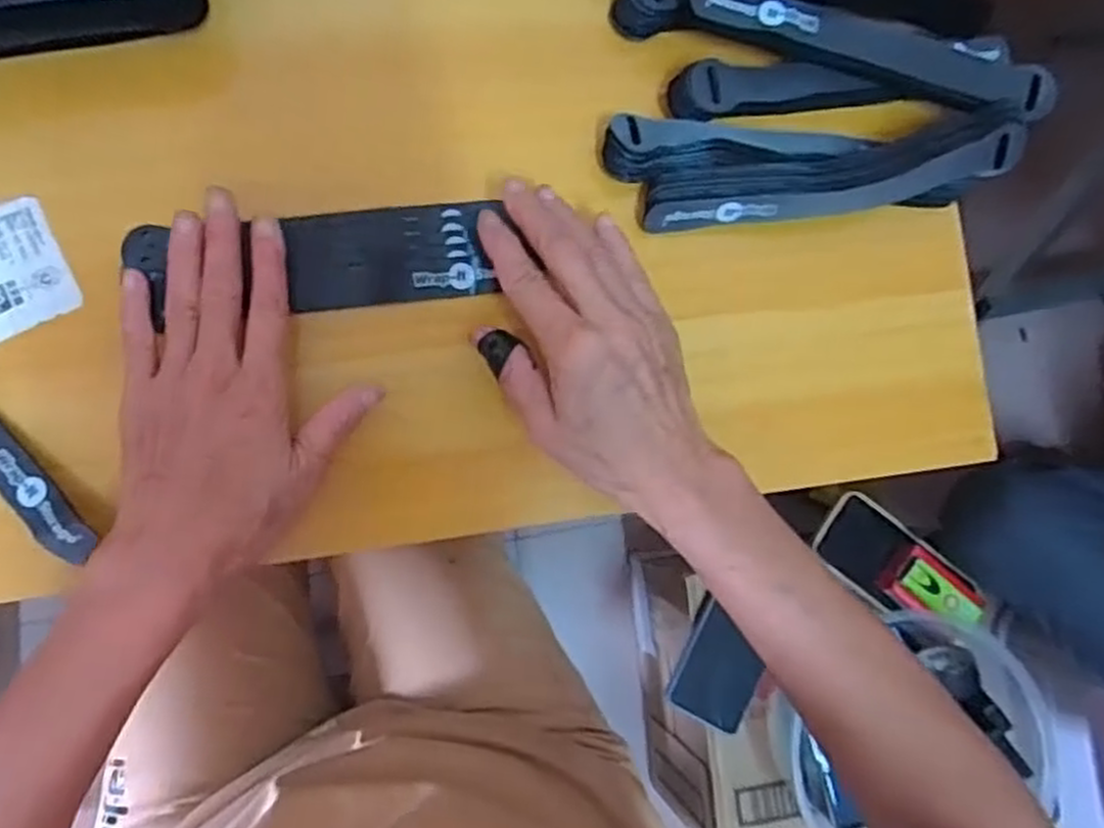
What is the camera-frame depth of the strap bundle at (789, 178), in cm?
39.0
